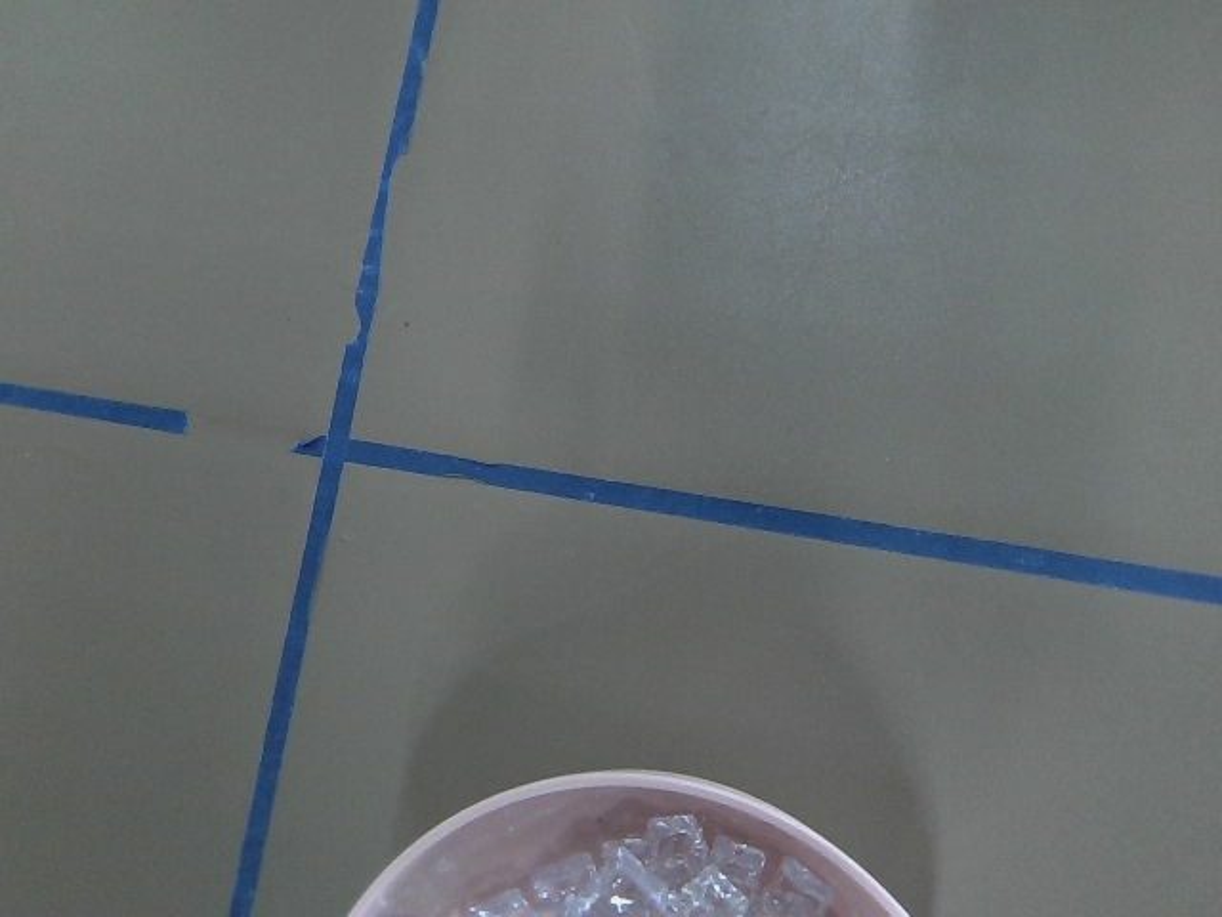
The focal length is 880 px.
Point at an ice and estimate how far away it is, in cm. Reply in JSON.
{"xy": [739, 860], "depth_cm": 31.1}
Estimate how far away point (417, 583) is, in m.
0.367
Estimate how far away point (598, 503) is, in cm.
36.0
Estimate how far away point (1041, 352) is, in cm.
34.0
